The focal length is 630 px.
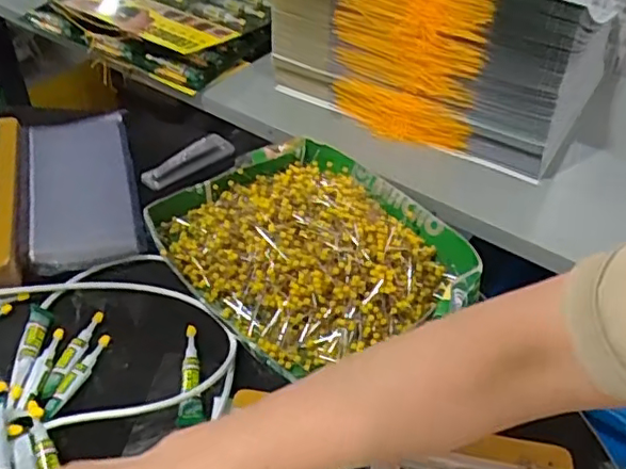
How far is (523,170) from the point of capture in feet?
2.25

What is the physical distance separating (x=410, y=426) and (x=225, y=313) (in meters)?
0.23

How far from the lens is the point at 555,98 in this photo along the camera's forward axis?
2.073 ft

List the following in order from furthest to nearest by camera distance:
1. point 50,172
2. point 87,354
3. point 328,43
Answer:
1. point 328,43
2. point 50,172
3. point 87,354

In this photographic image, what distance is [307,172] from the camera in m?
0.61

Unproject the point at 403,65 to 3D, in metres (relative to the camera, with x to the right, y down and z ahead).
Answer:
(0.099, -0.185, 0.693)

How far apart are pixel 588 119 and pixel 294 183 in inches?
17.31

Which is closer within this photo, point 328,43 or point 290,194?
point 290,194

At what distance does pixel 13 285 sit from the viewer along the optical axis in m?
0.53

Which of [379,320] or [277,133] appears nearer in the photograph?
[379,320]

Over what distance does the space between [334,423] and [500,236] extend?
36.0 cm

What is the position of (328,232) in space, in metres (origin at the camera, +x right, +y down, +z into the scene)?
(0.014, -0.001, 0.542)

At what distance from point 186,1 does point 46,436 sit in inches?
25.36

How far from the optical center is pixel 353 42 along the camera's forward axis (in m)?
0.71

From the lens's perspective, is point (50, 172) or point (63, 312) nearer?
point (63, 312)

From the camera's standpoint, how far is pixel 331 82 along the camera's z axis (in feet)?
2.47

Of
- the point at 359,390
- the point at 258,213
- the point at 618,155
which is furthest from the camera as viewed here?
the point at 618,155

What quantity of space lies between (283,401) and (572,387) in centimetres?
15.0

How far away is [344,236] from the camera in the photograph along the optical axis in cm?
53.9

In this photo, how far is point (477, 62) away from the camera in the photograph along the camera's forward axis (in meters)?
0.65

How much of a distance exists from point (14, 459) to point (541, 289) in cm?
34.8

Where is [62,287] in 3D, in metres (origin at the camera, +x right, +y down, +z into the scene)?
(-0.212, 0.045, 0.534)

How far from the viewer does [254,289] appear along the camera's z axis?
52.4cm
